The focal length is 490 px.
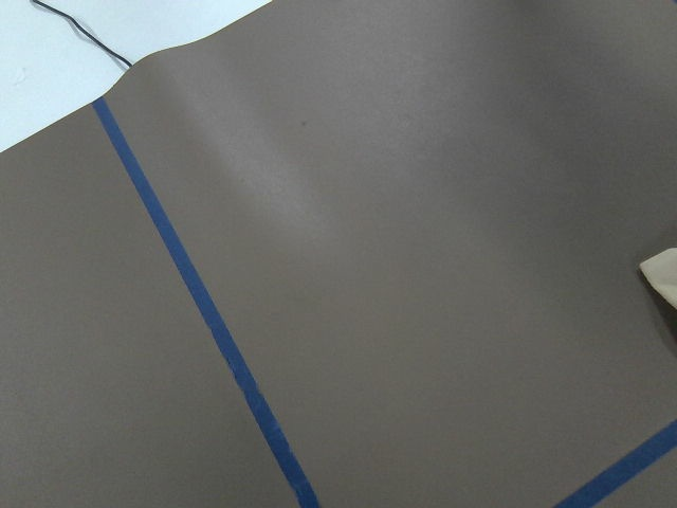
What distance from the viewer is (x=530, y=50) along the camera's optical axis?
0.351 meters

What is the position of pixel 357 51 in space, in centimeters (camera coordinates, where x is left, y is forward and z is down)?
(-1.3, 36.8, -15.4)

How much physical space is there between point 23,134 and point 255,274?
365 millimetres

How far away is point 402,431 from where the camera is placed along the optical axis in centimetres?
27.3

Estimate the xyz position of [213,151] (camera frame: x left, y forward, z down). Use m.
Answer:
(0.090, 0.351, -0.075)

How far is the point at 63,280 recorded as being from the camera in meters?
0.329

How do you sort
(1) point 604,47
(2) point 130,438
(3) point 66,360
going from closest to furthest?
(2) point 130,438 → (3) point 66,360 → (1) point 604,47

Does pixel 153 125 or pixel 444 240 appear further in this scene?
pixel 153 125

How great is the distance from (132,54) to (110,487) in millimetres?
444

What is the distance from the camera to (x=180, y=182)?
1.134ft

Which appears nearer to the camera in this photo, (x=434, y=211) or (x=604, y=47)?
(x=434, y=211)

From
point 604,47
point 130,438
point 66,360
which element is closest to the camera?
point 130,438

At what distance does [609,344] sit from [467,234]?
101 millimetres

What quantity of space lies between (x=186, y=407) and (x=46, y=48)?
0.481 metres

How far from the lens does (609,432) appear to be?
0.855 feet

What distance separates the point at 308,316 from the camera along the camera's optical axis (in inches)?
11.89

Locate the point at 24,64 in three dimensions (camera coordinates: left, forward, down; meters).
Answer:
(0.351, 0.546, -0.216)

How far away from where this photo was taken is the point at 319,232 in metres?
0.321

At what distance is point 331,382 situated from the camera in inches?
11.30

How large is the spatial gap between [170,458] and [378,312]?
0.481 ft

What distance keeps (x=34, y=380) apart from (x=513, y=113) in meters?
0.357

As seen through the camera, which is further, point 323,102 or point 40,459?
point 323,102

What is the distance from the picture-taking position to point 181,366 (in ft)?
0.986
